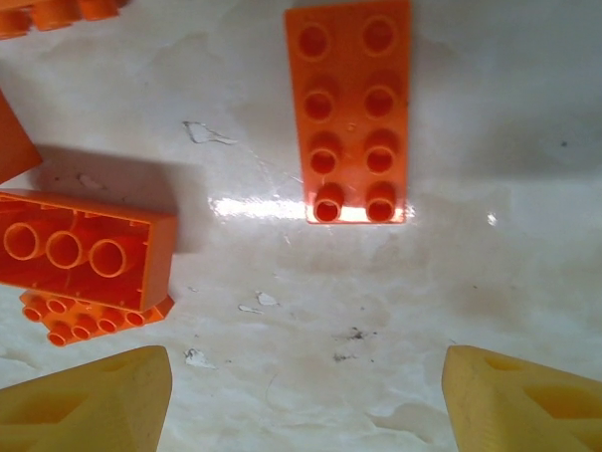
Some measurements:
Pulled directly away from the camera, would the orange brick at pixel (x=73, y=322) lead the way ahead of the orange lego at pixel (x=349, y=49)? yes
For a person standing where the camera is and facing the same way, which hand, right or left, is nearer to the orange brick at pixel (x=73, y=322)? left
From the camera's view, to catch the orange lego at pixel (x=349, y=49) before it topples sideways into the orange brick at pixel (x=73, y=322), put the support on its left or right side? left
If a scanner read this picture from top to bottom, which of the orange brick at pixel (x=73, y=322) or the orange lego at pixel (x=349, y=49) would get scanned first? the orange lego
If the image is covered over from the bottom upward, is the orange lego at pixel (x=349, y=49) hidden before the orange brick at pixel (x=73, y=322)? no
